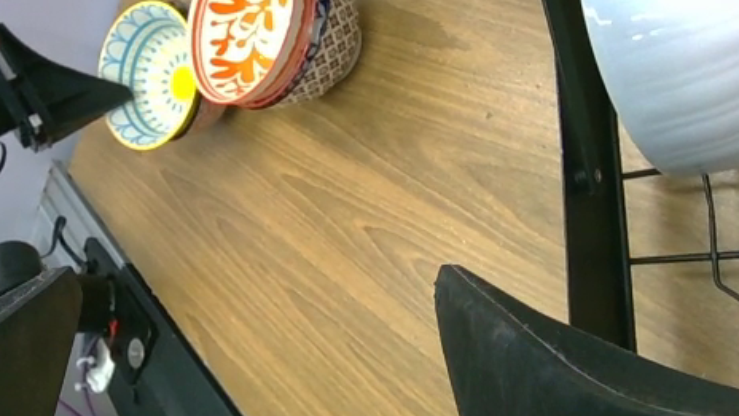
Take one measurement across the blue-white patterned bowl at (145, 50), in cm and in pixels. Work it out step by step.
Real size: about 12.0 cm
Opposite edges: (134, 4), (159, 145)
Size in the image = sqrt((159 - 134)^2 + (145 - 4)^2) = 143 px
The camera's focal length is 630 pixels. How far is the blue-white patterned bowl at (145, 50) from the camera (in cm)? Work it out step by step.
Distance = focal length * real size / size in the image = 630 * 12.0 / 143 = 52.9 cm
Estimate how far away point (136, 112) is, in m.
0.55
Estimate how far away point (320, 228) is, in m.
0.45
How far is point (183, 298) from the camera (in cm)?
57.8
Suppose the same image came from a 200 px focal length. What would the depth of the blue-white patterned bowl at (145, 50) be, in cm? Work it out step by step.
Distance = focal length * real size / size in the image = 200 * 12.0 / 143 = 16.8 cm
